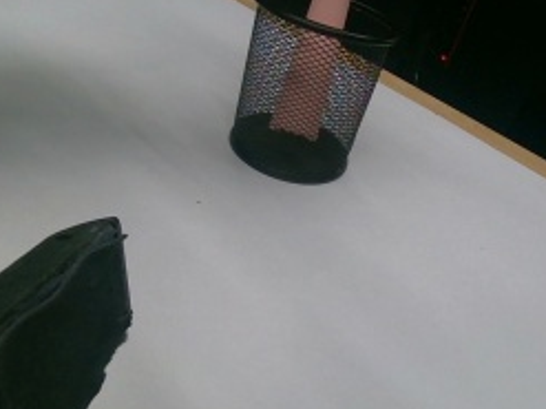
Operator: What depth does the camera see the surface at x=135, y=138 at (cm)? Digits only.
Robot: 30.4
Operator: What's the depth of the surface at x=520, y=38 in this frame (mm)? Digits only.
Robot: 1580
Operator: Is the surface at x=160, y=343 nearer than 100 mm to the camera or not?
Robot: no
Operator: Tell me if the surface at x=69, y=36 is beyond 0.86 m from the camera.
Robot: no
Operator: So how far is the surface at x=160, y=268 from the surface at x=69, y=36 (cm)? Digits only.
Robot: 26.8
